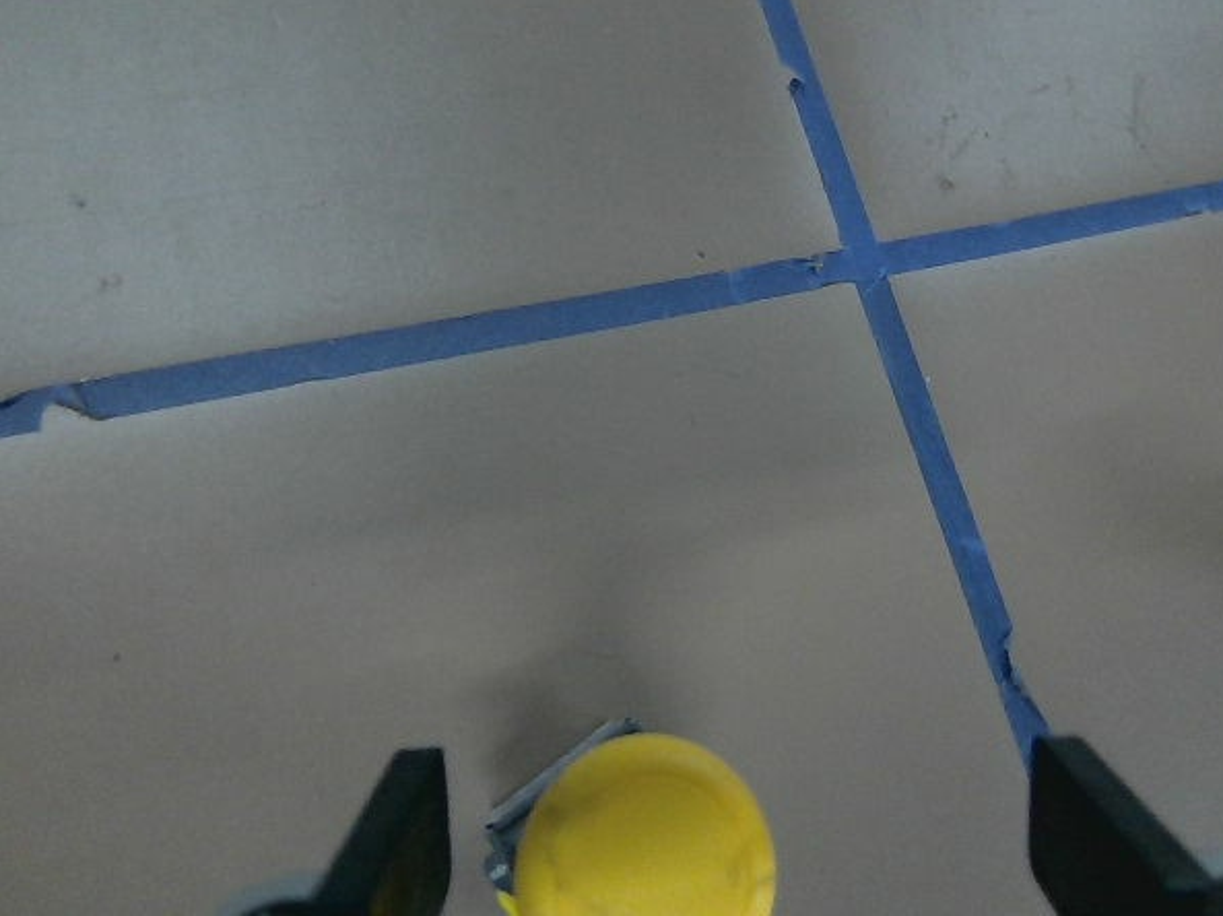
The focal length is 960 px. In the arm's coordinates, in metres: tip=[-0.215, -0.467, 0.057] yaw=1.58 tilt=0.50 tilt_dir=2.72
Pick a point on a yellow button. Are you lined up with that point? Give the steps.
Yellow button: at (646, 828)
Spot straight below the gripper: (733, 768)
Error right in the picture ≈ -0.018 m
Error up in the picture ≈ -0.009 m
Picture right, in the arm's axes = (cos(yaw), sin(yaw)) = (cos(1.58), sin(1.58)) = (-0.009, 1.000)
Picture up, in the arm's axes = (-sin(yaw), cos(yaw)) = (-1.000, -0.009)
Move = error right × picture right + error up × picture up = -0.018 × (-0.009, 1.000) + (-0.009) × (-1.000, -0.009) = (0.009, -0.018) m
Goal = tip + move = (-0.215, -0.467) + (0.009, -0.018) = (-0.206, -0.485) m
Distance to move = √(0.009² + (-0.018)²) = 0.02012 m
Lined up (within 0.02 m)? 0.02012 ≥ 0.02, so no
